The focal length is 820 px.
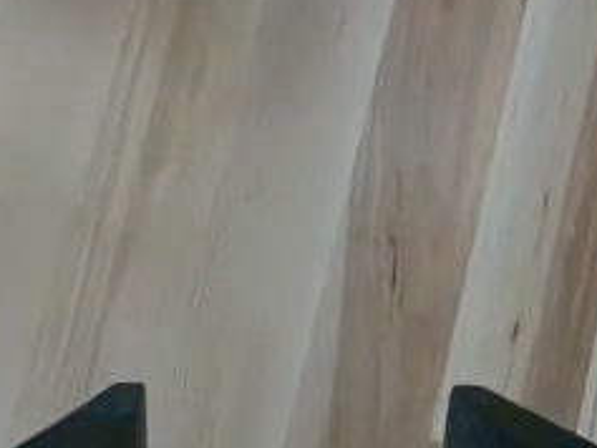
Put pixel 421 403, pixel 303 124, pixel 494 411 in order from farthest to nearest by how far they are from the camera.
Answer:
pixel 303 124 > pixel 421 403 > pixel 494 411

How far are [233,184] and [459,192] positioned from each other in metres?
0.08

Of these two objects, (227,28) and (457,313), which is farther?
(227,28)

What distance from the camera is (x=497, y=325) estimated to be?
0.27 meters

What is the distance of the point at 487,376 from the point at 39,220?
0.517 feet

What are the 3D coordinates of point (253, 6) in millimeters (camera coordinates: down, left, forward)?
(-76, 16, 292)

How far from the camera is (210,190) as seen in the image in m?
0.28

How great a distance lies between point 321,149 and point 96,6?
0.10m

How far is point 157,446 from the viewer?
0.26m

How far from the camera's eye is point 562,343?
268 mm

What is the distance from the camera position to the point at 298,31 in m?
0.29

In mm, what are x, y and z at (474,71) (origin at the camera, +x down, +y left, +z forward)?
(-52, -60, 288)

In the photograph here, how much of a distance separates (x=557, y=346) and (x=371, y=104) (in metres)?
0.10

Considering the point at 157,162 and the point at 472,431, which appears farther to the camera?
the point at 157,162

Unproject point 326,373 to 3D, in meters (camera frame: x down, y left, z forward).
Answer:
(0.049, -0.009, 0.264)

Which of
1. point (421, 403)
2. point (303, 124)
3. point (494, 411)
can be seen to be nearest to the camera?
point (494, 411)

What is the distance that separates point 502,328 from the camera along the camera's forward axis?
0.881 ft

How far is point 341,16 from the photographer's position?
0.29 metres

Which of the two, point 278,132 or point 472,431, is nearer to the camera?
point 472,431

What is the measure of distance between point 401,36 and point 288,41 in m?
0.04

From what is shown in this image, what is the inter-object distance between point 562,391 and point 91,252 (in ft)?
0.53

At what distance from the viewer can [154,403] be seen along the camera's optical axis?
0.26m

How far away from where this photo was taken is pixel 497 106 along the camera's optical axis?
0.937ft
